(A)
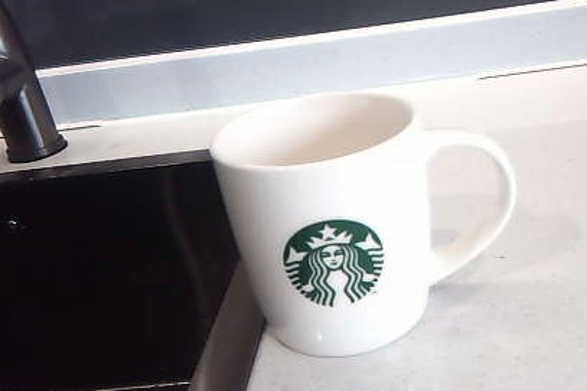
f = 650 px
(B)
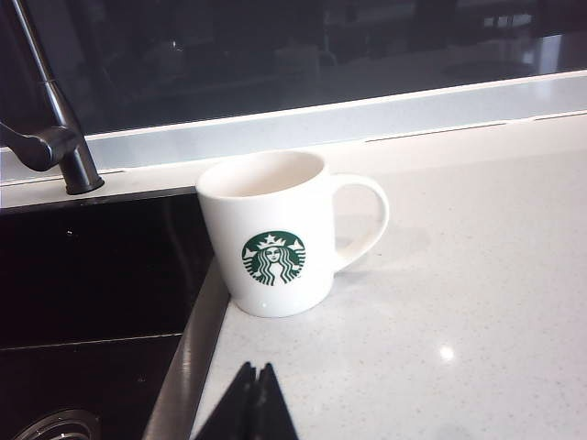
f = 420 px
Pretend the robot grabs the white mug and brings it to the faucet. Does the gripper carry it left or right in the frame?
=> left
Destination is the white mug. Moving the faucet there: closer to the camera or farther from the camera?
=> closer
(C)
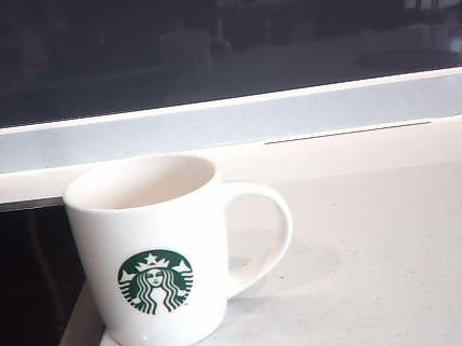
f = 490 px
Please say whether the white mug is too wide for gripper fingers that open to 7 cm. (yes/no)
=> yes
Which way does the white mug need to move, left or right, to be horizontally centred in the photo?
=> right
